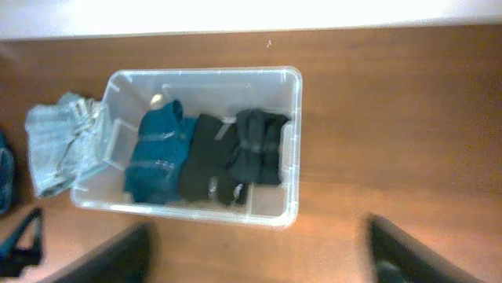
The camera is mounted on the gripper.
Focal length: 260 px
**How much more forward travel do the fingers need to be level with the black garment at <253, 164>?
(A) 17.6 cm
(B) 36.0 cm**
B

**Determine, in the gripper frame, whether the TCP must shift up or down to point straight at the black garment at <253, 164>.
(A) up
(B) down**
B

